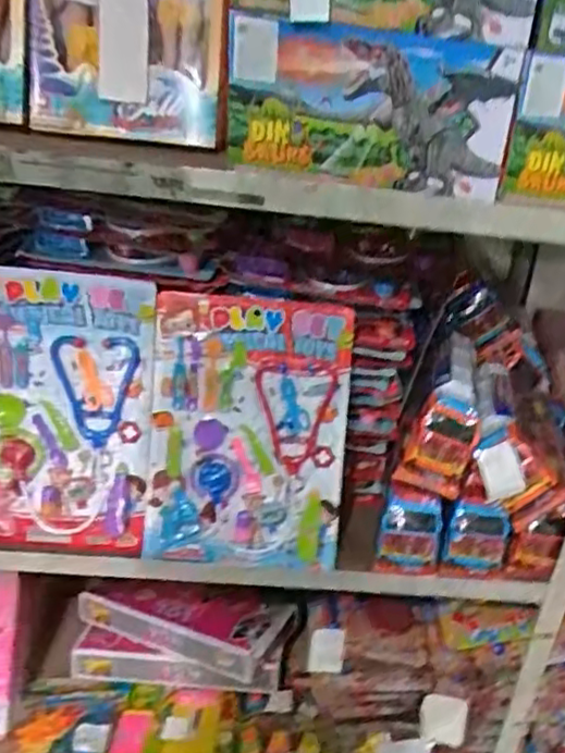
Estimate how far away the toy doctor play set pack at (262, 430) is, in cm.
104.4
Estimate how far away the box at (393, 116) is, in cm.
81.9
